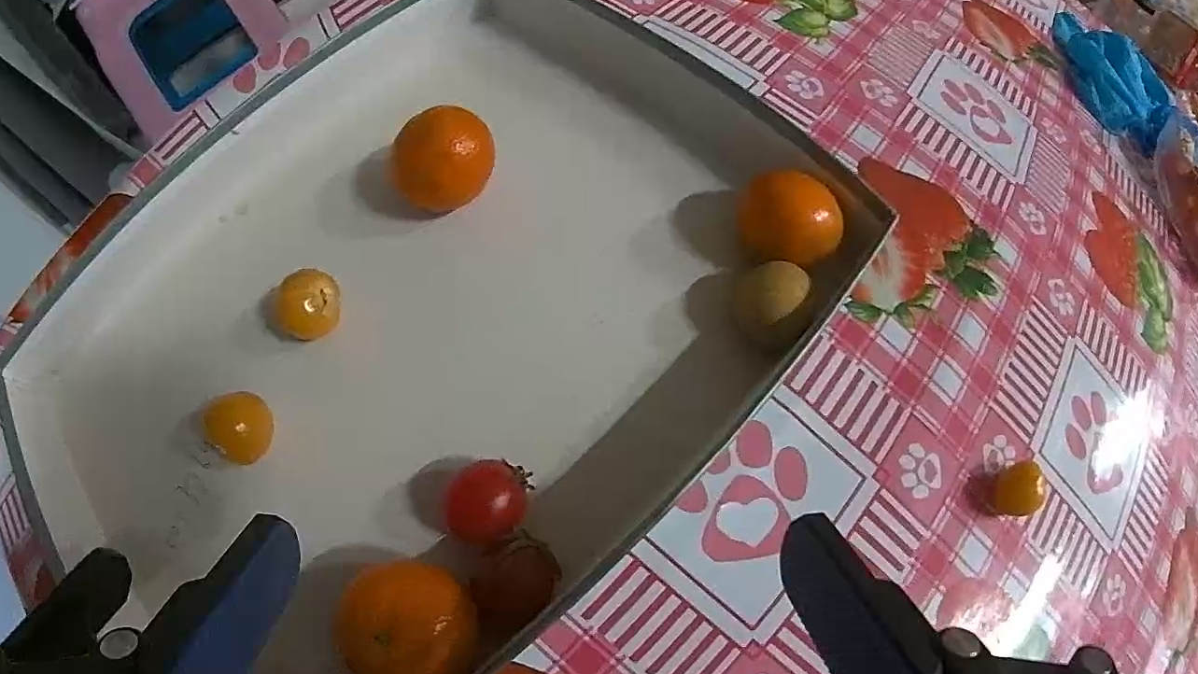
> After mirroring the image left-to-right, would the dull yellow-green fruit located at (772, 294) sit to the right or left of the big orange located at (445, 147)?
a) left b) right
a)
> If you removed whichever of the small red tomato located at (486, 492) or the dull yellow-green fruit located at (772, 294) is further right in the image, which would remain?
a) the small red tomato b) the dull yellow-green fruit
a)
